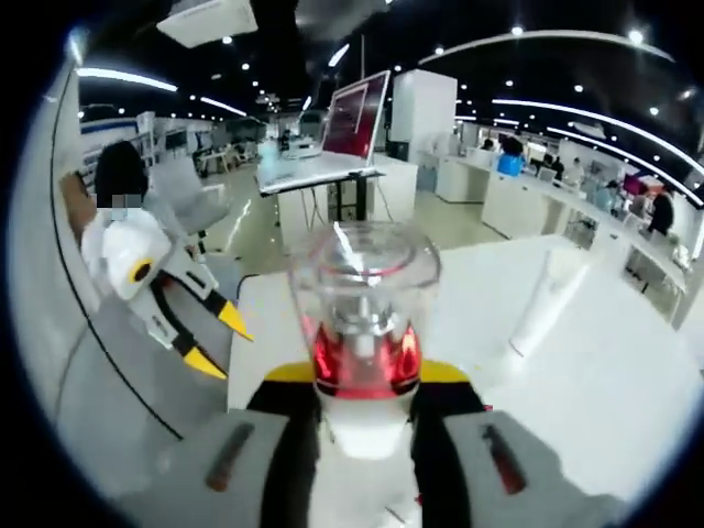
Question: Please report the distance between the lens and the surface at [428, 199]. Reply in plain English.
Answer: Approximately 3.64m.

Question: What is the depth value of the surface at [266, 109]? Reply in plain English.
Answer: It's 4.50m away.

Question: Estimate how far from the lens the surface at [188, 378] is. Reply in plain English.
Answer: About 0.20m.

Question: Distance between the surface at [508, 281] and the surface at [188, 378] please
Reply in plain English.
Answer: I'd say 0.59m.

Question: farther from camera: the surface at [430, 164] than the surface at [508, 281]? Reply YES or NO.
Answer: YES

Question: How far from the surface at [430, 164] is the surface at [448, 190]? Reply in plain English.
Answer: Looks like 0.79m.

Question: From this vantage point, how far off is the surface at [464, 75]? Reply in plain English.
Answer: Its depth is about 3.31m.

